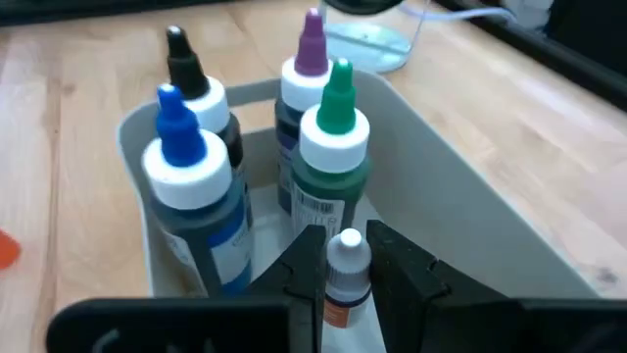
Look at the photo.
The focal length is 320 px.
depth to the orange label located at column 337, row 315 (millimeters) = 102
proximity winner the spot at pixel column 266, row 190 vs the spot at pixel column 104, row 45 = spot at pixel column 266, row 190
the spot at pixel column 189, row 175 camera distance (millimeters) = 100
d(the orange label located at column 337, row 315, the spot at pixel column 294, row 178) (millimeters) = 58
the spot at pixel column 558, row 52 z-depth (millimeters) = 355
